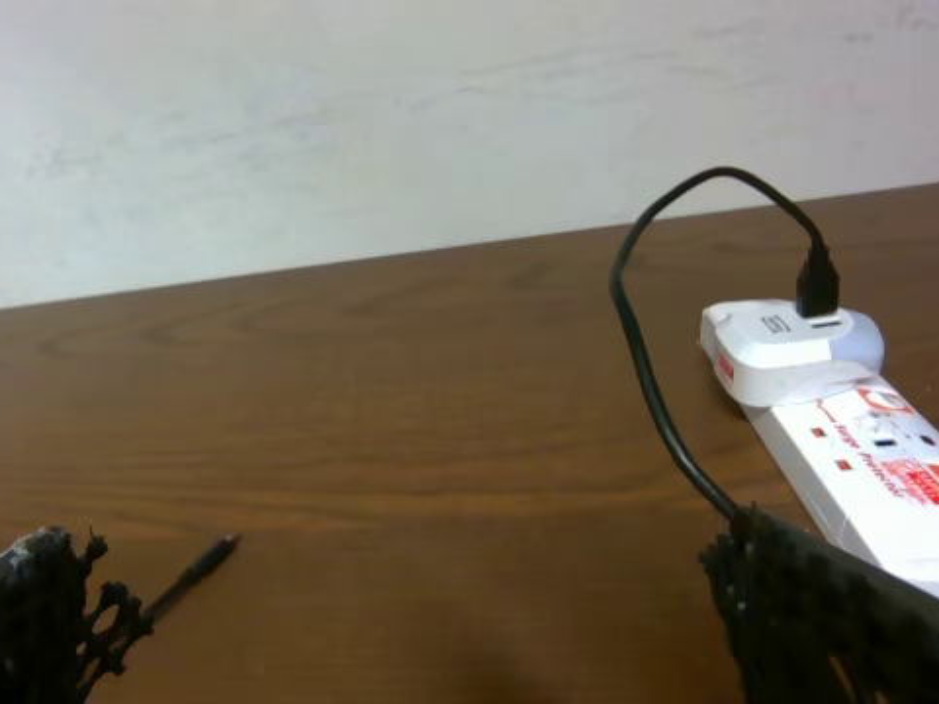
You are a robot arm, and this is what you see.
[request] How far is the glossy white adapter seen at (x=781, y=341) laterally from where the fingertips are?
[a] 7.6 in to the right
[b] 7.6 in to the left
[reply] a
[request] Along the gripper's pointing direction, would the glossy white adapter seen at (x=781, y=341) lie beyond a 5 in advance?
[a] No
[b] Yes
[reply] b
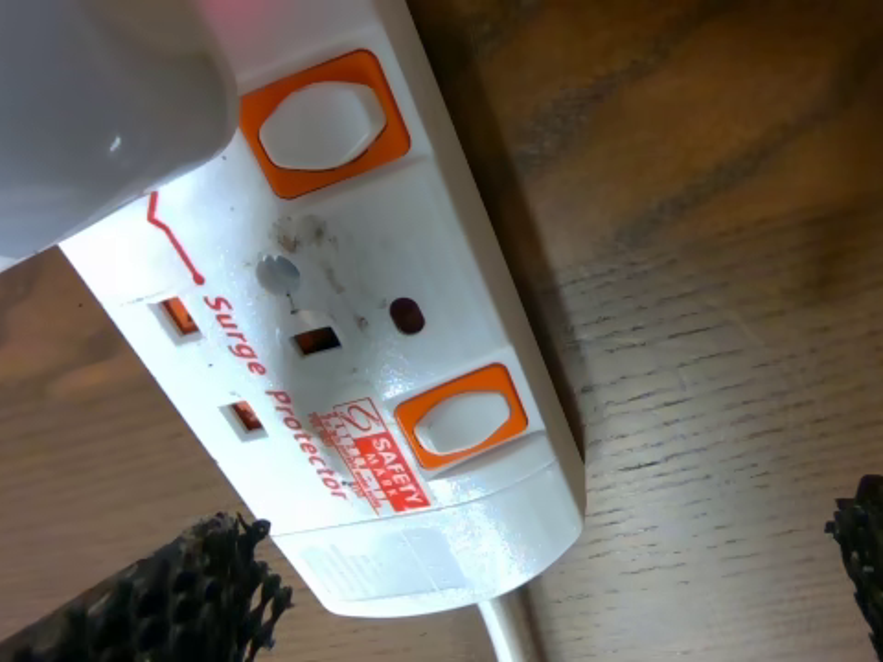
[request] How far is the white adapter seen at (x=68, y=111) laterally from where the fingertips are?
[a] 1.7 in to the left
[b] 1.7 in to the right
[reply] a
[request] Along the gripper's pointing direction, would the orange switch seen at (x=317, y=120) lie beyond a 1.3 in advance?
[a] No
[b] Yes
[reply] a
